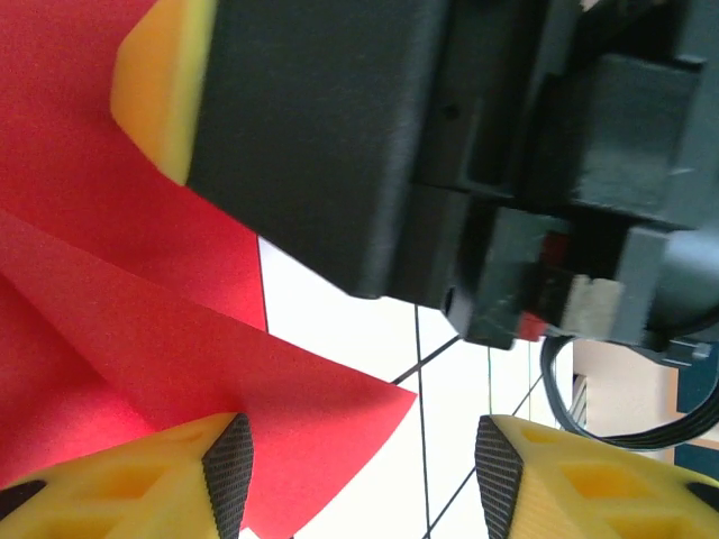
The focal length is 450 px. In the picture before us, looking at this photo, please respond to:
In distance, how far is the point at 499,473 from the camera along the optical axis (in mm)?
80

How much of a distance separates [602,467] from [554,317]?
0.025 metres

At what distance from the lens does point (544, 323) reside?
78 millimetres

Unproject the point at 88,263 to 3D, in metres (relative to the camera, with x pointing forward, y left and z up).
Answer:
(0.087, 0.053, 0.002)

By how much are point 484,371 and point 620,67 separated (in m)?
0.279

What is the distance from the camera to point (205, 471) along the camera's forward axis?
7.0 centimetres

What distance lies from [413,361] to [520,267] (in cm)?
16.2

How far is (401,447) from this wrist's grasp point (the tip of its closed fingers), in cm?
14.0

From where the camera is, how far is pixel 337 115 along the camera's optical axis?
67 mm

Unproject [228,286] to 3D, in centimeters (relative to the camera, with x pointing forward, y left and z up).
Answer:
(13.4, 3.9, -0.4)

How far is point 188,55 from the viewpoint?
0.069 metres

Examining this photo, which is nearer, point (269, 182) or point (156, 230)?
point (269, 182)

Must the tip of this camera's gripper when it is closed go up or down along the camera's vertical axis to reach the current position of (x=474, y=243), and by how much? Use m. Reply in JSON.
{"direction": "up", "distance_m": 0.039}

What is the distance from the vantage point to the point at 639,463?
68mm

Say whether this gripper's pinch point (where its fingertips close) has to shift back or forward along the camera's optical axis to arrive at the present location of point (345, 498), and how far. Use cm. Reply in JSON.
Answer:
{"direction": "forward", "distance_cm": 9.2}

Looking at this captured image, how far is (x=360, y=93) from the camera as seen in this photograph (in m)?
0.066

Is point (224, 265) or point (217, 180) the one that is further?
point (224, 265)

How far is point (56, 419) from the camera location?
0.098 metres

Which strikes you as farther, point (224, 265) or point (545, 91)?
point (224, 265)

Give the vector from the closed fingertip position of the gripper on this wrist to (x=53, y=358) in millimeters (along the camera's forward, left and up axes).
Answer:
(3, 68, 15)

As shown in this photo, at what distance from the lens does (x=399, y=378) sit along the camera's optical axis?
0.218 metres

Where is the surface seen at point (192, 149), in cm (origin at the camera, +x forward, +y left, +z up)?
(7.1, 2.7, 2.0)

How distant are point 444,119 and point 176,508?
71 mm

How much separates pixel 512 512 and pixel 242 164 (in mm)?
72
